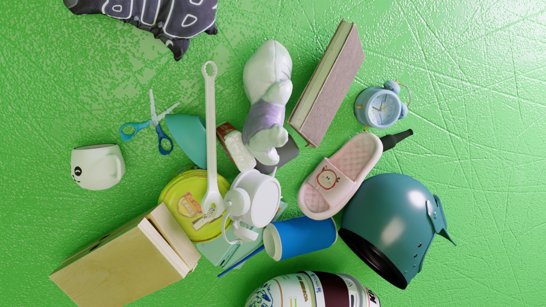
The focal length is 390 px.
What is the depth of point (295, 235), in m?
0.79
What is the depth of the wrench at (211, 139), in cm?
68.0
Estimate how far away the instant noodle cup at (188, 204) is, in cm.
75.9
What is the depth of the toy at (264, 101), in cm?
68.4
